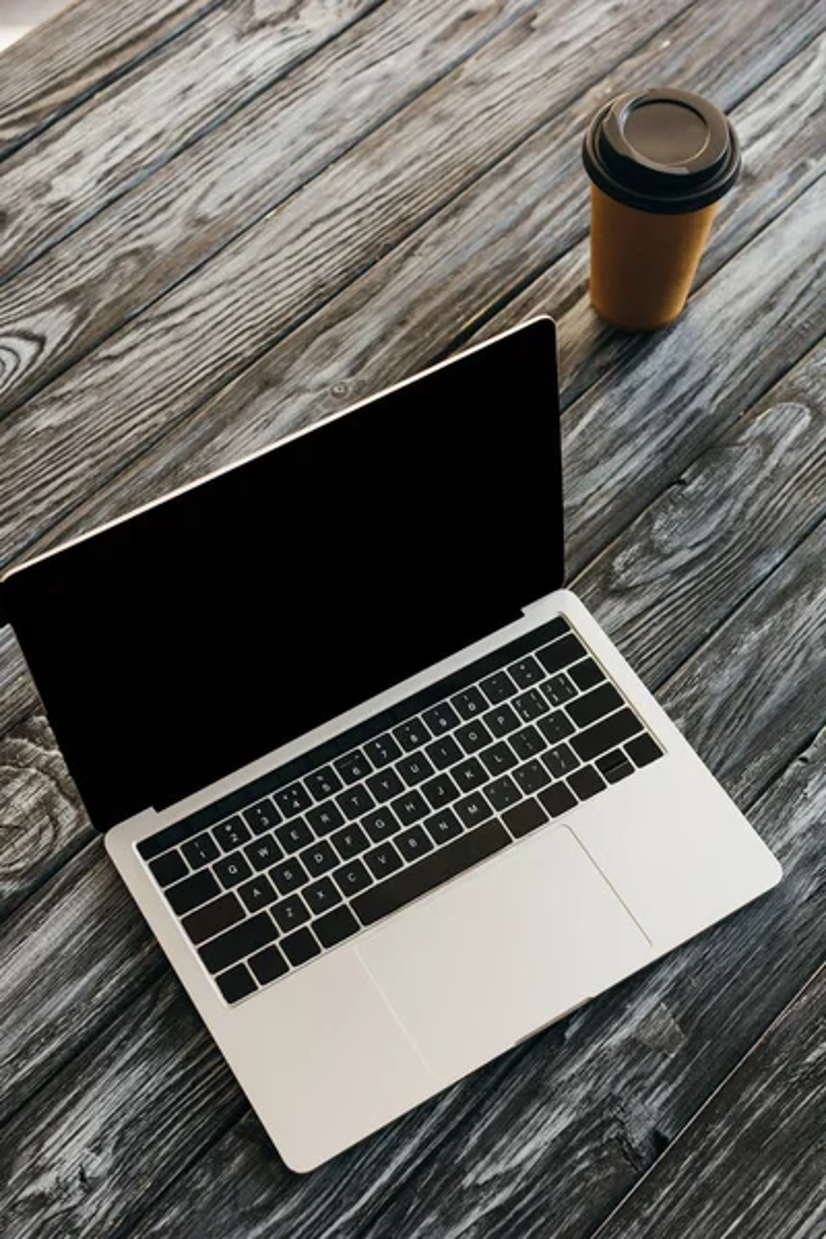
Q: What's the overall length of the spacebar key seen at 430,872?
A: about 9.1 centimetres
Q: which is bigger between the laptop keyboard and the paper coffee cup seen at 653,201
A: the laptop keyboard
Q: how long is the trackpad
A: about 13.0 centimetres
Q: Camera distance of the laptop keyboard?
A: about 119.6 centimetres
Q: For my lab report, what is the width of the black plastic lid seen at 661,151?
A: about 8.8 centimetres
